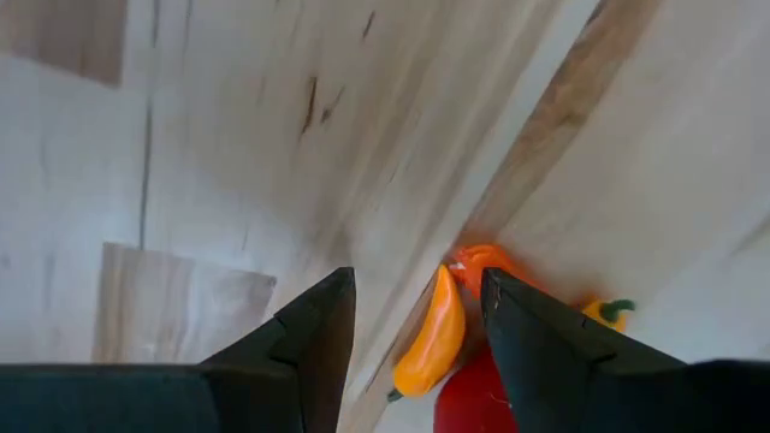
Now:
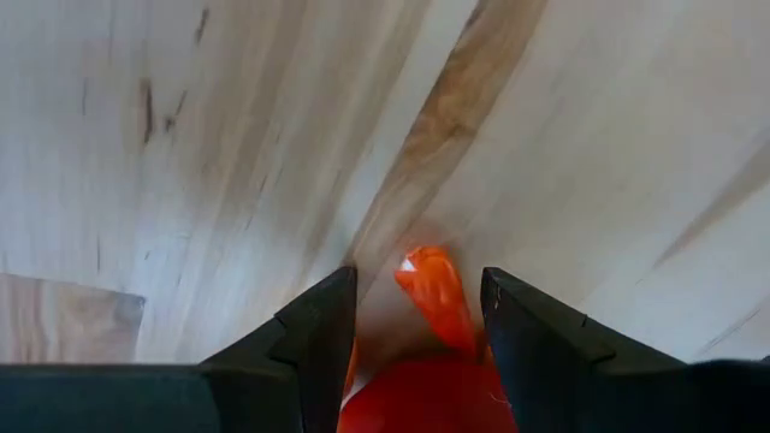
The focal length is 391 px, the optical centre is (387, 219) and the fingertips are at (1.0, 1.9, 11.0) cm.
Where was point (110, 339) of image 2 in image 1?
[241, 317]
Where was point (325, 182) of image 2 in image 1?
[449, 167]
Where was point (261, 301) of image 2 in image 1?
[376, 284]
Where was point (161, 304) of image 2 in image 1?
[288, 286]
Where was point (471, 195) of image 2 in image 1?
[571, 181]
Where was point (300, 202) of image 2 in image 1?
[424, 188]
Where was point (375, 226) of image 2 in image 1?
[486, 211]
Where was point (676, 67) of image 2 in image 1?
out of view
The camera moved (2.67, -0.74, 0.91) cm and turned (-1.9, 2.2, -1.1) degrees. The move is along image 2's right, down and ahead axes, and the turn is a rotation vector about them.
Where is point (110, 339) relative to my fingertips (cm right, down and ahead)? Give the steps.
In image 1: (241, 317)
Lens distortion: small
Corrected for the turn = (241, 317) rotated by (1.9, -2.2, 1.1) degrees = (223, 302)
Disparity in x = 223 - 110 = 113 px
Pixels from centre = 223 - 387 = -164 px
Depth = (focal length * move right - pixels from centre * move ahead) / disparity = (391 * 2.67 - (-164) * 0.91) / 113 = (1043.97 - (-149.24)) / 113 = 1193.21 / 113 = 10.6 cm
Right of the camera: about -7.7 cm
Down from the camera: about 3.3 cm
Offset = (right, down, depth) - fingertips = (-7.7, 3.3, 10.6) - (1.0, 1.9, 11.0) = (-8.7, 1.4, -0.4) cm
Between the fingers? no
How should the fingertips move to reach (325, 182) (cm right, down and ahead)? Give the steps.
In image 1: (449, 167)
Lens distortion: small
Corrected for the turn = (449, 167) rotated by (1.9, -2.2, 1.1) degrees = (435, 155)
Disparity in x = 435 - 325 = 110 px
Pixels from centre = 435 - 387 = 48 px
Depth = (focal length * move right - pixels from centre * move ahead) / disparity = (391 * 2.67 - 48 * 0.91) / 110 = (1043.97 - 43.68) / 110 = 1000.29 / 110 = 9.1 cm
Right of the camera = (x - centre x) * depth / focal length = (325 - 387) * 9.1 / 391 = -1.4 cm
Down from the camera = (y - centre y) * depth / focal length = (182 - 219) * 9.1 / 391 = -0.9 cm
Offset = (right, down, depth) - fingertips = (-1.4, -0.9, 9.1) - (1.0, 1.9, 11.0) = (-2.4, -2.8, -1.9) cm
Between the fingers? no
